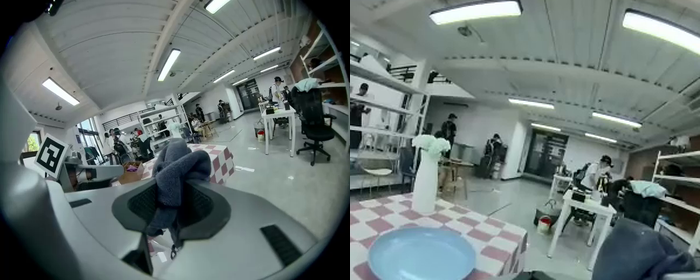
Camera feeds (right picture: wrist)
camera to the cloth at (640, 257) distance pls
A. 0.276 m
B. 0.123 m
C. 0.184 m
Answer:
B
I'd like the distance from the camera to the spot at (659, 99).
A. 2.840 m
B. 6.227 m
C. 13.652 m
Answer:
A
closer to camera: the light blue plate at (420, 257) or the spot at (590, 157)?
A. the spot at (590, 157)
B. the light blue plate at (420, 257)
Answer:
B
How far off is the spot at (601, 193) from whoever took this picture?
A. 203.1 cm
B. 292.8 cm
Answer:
A
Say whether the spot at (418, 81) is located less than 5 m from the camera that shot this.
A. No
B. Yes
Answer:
B
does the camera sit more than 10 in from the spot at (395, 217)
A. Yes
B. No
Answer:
A
